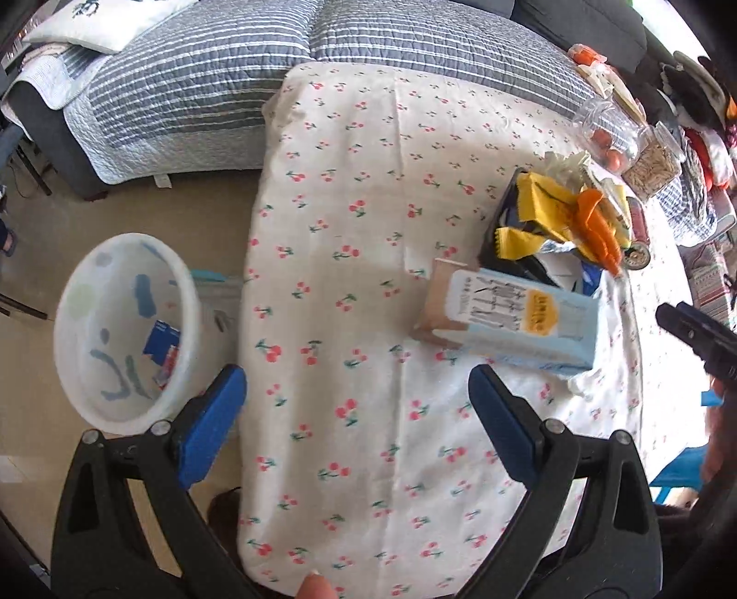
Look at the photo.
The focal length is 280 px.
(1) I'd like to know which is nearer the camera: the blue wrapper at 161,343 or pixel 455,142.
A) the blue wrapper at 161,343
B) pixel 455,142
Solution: B
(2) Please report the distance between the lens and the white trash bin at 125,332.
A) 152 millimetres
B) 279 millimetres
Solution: B
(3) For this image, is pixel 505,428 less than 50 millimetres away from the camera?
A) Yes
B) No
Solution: B
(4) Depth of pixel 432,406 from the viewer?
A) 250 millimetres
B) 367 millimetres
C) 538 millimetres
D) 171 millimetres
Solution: D
